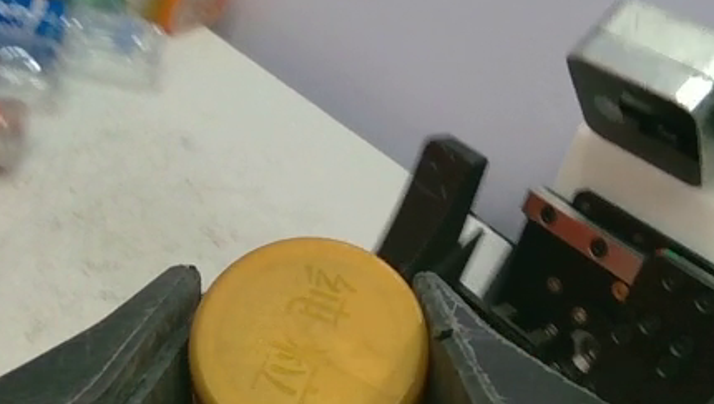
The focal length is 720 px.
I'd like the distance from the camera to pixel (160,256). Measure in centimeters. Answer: 59.5 cm.
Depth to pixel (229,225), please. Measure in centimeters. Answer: 65.2 cm.
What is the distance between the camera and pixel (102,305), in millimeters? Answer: 540 mm.
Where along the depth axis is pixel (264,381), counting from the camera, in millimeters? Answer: 106 mm.
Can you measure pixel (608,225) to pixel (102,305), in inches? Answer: 16.7 in.
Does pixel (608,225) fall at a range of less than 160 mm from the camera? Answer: No.
